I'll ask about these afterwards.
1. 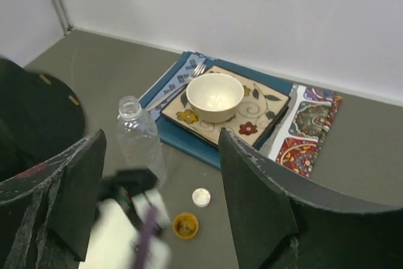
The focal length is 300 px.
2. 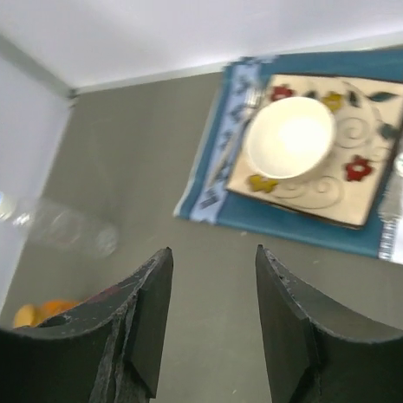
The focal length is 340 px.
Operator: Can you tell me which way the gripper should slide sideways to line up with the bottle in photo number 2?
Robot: left
